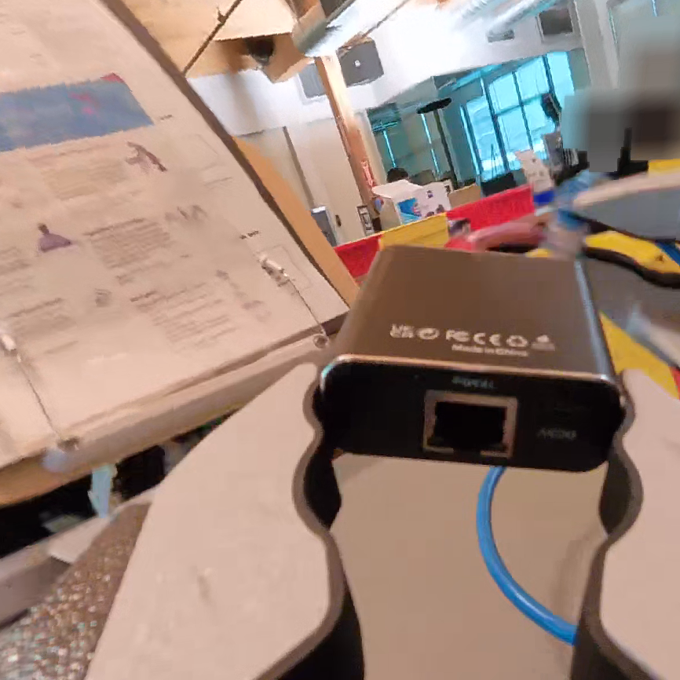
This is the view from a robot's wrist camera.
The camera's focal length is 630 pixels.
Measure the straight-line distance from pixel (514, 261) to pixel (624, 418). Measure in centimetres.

approximately 5.5cm

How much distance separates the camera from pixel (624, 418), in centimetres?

approximately 10.3cm

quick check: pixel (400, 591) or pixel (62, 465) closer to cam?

pixel (400, 591)

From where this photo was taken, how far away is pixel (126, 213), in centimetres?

approximately 55.0cm

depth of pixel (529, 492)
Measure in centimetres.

approximately 36.2cm

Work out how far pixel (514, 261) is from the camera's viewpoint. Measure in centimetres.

approximately 14.7cm

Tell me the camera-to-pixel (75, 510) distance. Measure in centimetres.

approximately 205.6cm

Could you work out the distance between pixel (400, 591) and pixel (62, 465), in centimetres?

approximately 23.7cm

